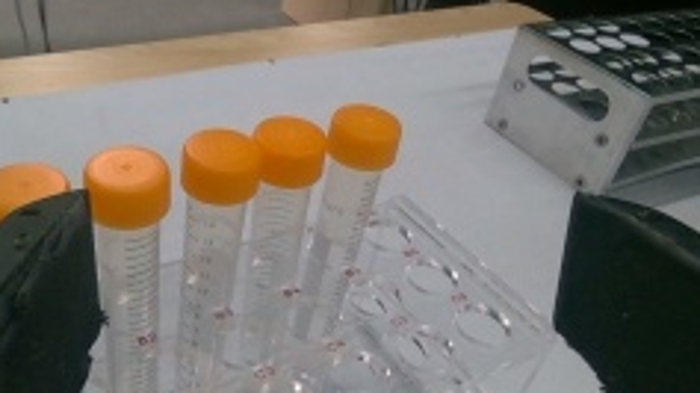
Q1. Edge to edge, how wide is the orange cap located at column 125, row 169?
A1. 0.019 m

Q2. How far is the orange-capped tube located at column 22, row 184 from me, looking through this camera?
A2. 0.137 m

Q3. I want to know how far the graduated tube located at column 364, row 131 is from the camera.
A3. 0.183 m

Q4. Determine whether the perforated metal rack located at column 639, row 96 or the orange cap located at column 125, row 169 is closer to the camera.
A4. the orange cap

